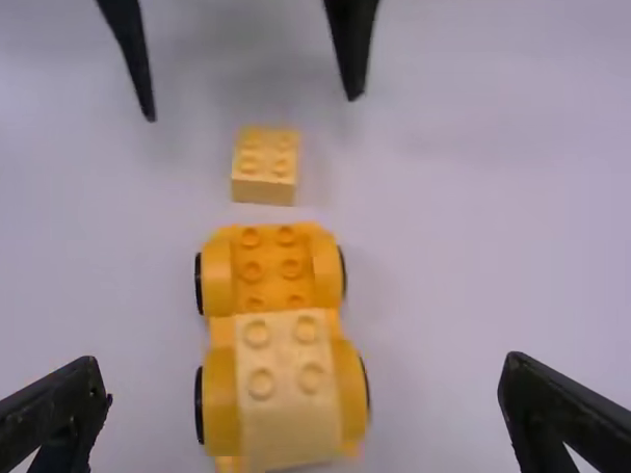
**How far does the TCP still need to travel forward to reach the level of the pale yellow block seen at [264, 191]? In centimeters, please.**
~12.4 centimeters

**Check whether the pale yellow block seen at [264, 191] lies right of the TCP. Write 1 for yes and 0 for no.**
0

